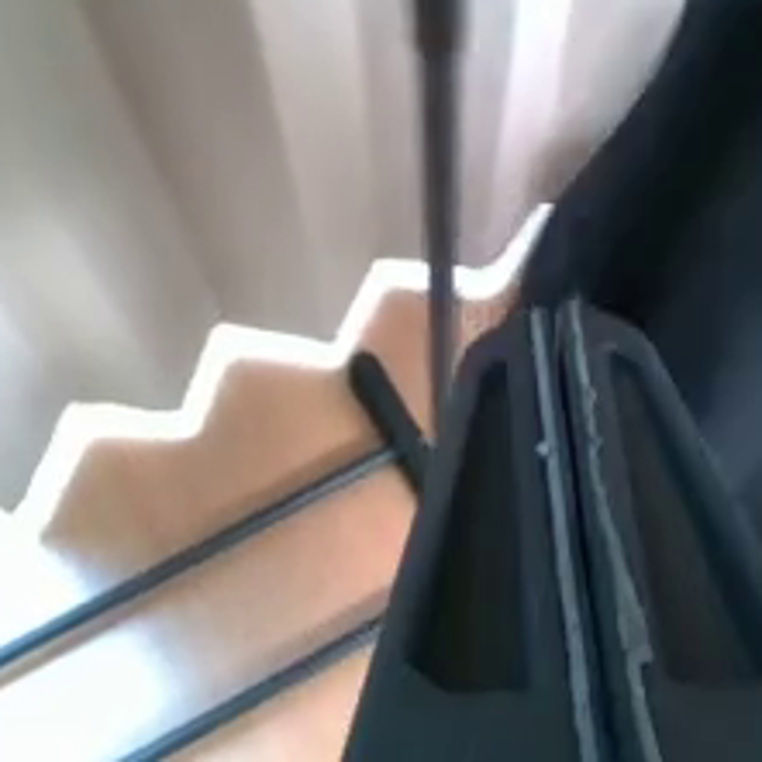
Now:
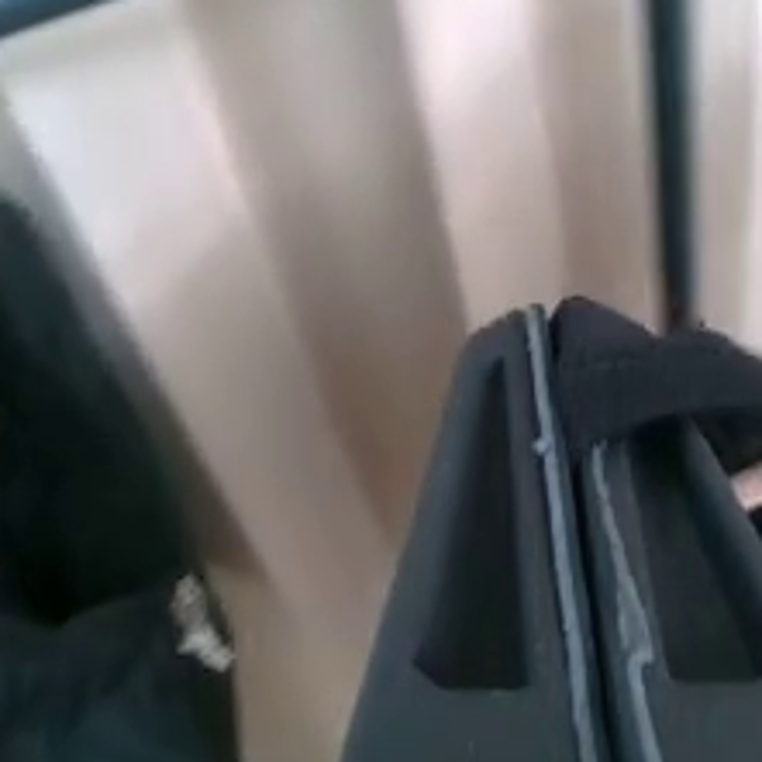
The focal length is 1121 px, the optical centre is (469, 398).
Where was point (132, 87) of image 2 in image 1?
out of view
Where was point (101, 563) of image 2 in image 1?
out of view
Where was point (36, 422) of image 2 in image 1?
out of view
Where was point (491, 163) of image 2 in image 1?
out of view
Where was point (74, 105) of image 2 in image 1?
out of view
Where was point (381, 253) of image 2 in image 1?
out of view
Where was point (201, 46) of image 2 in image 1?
out of view
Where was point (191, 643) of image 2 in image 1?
out of view
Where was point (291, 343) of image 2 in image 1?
out of view
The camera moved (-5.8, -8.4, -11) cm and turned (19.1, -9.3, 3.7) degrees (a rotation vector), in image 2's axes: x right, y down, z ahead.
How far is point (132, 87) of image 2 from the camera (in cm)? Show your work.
In image 1: out of view, so can't triangulate
Estimated depth: about 60.3 cm
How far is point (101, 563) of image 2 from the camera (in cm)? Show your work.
In image 1: out of view, so can't triangulate
Estimated depth: about 46.0 cm
